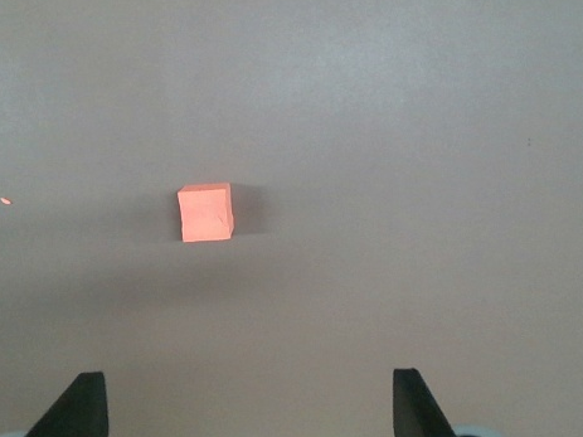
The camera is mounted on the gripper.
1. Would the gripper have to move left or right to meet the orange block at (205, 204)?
Pretty sure it's left.
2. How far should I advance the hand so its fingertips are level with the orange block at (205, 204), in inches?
17.0 inches ahead.
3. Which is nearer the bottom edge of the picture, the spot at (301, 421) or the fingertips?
The spot at (301, 421) is closer to the bottom edge than the fingertips.
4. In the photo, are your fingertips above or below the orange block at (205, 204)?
The fingertips appear below the orange block at (205, 204) in the photo.
